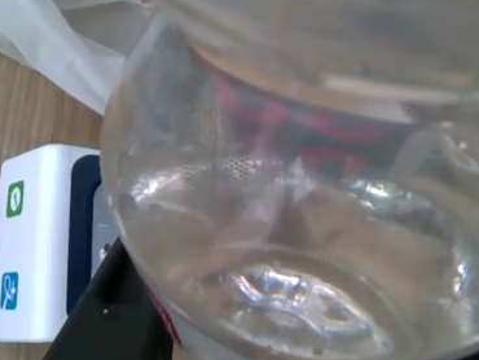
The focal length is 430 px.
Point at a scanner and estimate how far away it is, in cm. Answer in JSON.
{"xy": [51, 242], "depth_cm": 19.7}
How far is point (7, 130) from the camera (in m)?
0.241
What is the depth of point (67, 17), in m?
0.270
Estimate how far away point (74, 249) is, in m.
0.200
